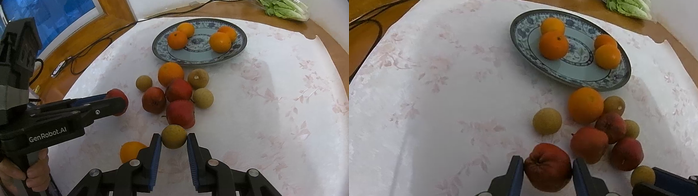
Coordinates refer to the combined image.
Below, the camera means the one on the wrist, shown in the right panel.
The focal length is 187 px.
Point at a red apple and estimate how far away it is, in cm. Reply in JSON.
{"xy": [548, 171], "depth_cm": 10.8}
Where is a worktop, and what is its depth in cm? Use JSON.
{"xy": [417, 150], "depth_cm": 12.5}
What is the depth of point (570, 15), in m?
0.287
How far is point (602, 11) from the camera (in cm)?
41.2
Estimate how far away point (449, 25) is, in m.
0.217
